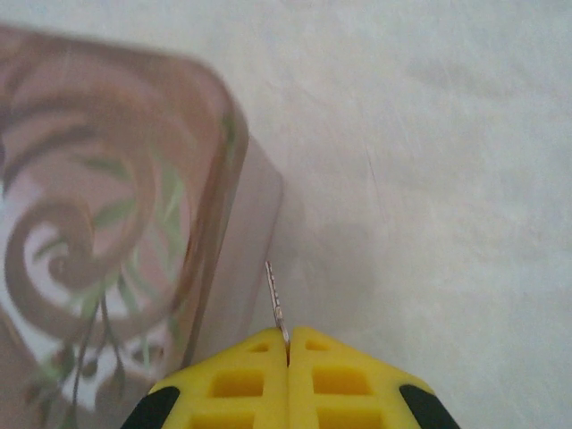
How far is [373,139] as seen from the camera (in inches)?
5.80

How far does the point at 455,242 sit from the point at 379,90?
0.070 meters

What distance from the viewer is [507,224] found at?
0.137 metres

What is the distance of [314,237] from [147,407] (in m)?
0.099

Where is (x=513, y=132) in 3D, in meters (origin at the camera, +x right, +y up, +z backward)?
(0.093, 0.033, -0.139)

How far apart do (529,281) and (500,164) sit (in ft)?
0.153

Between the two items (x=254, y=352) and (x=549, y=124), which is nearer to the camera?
(x=254, y=352)

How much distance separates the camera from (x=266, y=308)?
146 millimetres

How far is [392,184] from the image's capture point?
0.474ft

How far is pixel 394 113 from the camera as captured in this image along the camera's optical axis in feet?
0.482

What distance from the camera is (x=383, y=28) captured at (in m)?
0.151

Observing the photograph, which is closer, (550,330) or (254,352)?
(254,352)

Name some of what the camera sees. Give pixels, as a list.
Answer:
- thin key (275, 299)

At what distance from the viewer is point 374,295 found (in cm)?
14.2

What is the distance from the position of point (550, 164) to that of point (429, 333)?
0.267 ft

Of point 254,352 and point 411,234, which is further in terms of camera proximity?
point 411,234

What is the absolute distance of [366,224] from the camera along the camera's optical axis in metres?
0.145

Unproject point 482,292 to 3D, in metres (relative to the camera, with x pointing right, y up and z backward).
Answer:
(0.078, -0.030, -0.136)
